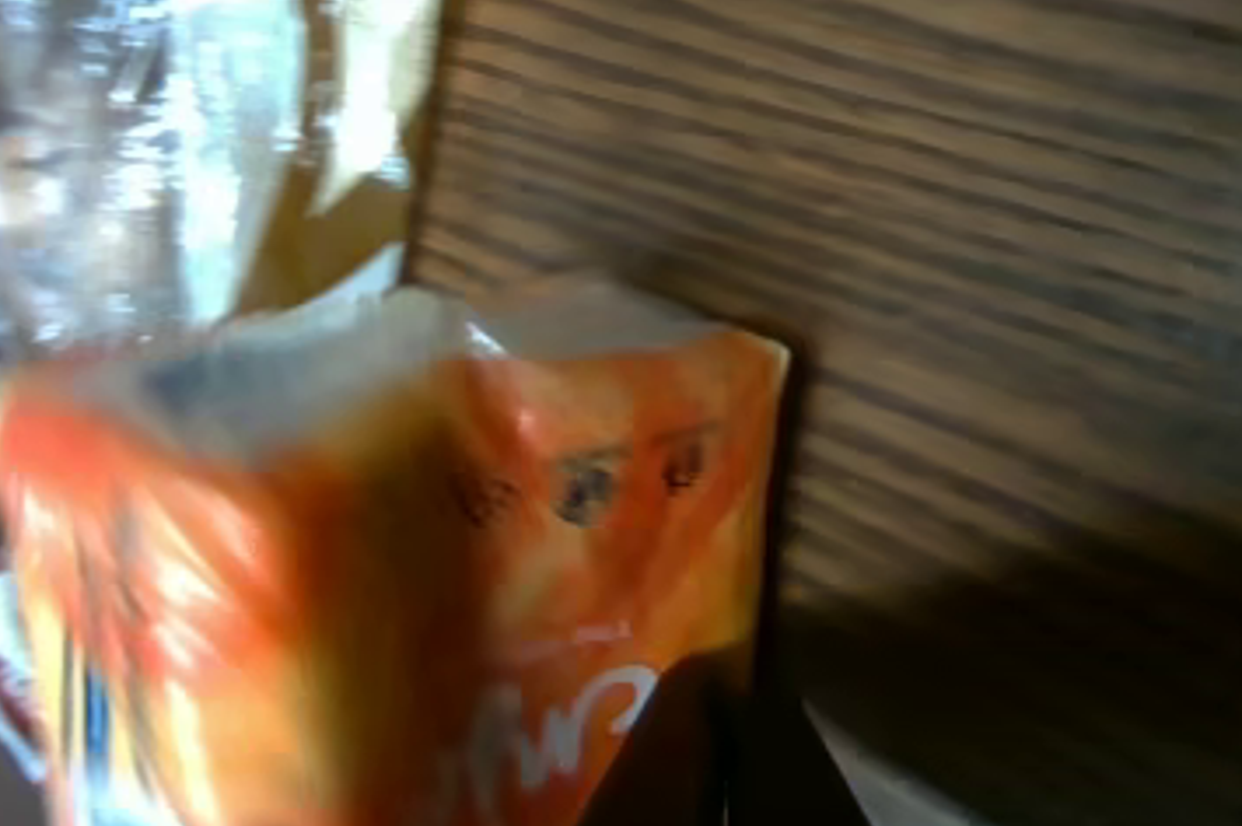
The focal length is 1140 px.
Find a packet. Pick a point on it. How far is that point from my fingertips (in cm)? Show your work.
Where the fingertips would meet: at (733, 731), depth ≈ 9.5 cm
Packet: at (383, 512), depth ≈ 7.4 cm
Forward = object depth − fingertip depth = 7.4 − 9.5 = -2.1 cm
Right of the fingertips ≈ -2.3 cm
Down from the fingertips ≈ -2.2 cm
Total distance = √(forward² + right² + down²) = √((-2.1)² + (-2.3)² + (-2.2)²) = 3.8 cm
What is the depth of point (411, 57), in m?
0.11
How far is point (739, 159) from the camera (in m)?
0.10
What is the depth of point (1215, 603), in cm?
7.8
